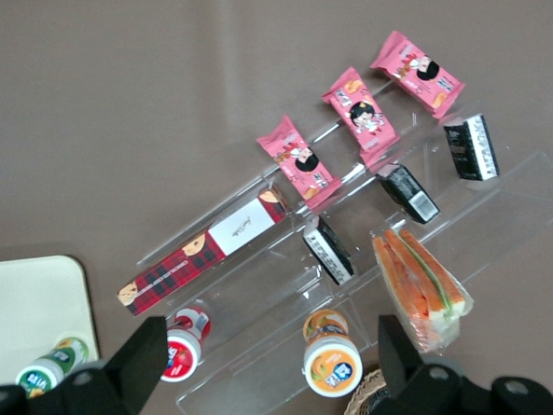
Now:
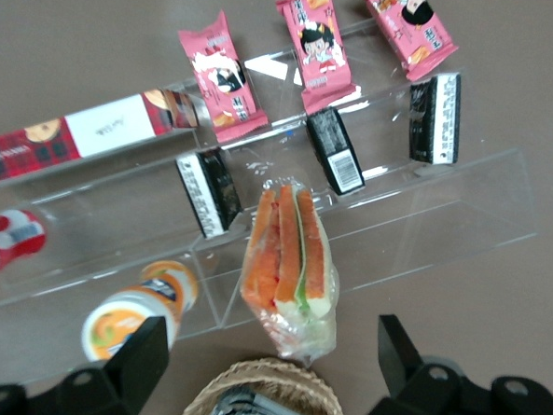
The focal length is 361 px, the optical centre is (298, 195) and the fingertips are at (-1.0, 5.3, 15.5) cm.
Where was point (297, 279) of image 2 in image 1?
[439, 293]
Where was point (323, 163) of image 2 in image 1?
[405, 205]
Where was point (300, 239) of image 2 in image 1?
[423, 265]
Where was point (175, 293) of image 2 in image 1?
[343, 330]
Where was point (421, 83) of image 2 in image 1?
[453, 125]
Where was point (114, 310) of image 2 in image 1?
[321, 353]
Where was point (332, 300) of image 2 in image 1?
[468, 300]
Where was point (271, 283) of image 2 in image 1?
[422, 302]
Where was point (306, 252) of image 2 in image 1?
[433, 273]
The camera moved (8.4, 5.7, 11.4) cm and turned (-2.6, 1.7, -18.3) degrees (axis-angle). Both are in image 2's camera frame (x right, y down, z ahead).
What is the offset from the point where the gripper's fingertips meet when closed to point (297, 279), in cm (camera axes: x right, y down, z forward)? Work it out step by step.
In image 1: (439, 293)
Lens distortion: small
Corrected for the turn = (439, 293) rotated by (2.6, -1.7, 18.3) degrees = (391, 312)
Shift in x = 391 - 297 = 94 px
Pixels from centre = 391 - 298 = 93 px
Depth = (focal length * move right - pixels from centre * move ahead) / shift = (361 * 8.4 - 93 * 11.4) / 94 = (3032.4 - 1060.2) / 94 = 1972.2 / 94 = 21.0 cm
Right of the camera = (x - centre x) * depth / focal length = (297 - 298) * 21.0 / 361 = -0.1 cm
Down from the camera = (y - centre y) * depth / focal length = (279 - 195) * 21.0 / 361 = 4.9 cm
Offset = (right, down, depth) - fingertips = (-0.1, 4.9, 21.0) - (-1.0, 5.3, 15.5) = (0.9, -0.4, 5.5) cm
Between the fingers? no
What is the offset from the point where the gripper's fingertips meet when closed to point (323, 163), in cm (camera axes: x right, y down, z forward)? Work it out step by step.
In image 1: (405, 205)
Lens distortion: small
Corrected for the turn = (405, 205) rotated by (2.6, -1.7, 18.3) degrees = (388, 220)
Shift in x = 388 - 323 = 65 px
Pixels from centre = 388 - 298 = 90 px
Depth = (focal length * move right - pixels from centre * move ahead) / shift = (361 * 8.4 - 90 * 11.4) / 65 = (3032.4 - 1026) / 65 = 2006.4 / 65 = 30.9 cm
Right of the camera = (x - centre x) * depth / focal length = (323 - 298) * 30.9 / 361 = 2.1 cm
Down from the camera = (y - centre y) * depth / focal length = (163 - 195) * 30.9 / 361 = -2.7 cm
Offset = (right, down, depth) - fingertips = (2.1, -2.7, 30.9) - (-1.0, 5.3, 15.5) = (3.1, -8.0, 15.4) cm
Between the fingers? no
